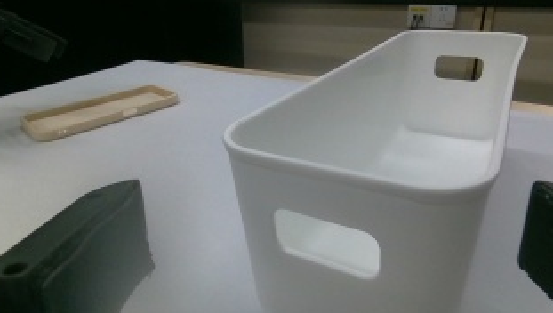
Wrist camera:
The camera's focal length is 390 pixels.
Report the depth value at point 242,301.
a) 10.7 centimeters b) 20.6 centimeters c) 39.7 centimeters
b
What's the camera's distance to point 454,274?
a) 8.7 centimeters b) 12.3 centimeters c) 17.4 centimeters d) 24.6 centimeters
b
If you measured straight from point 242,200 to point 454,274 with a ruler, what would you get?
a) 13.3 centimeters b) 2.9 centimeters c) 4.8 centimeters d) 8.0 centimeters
d
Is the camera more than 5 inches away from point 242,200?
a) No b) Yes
b
